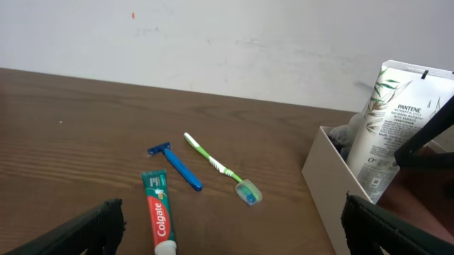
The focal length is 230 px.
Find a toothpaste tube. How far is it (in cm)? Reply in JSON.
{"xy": [153, 178], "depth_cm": 31.9}
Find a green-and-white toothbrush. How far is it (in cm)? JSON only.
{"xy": [246, 190], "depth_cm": 32.0}
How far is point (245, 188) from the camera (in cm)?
32.4
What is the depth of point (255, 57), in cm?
57.1
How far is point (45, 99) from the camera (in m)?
0.47
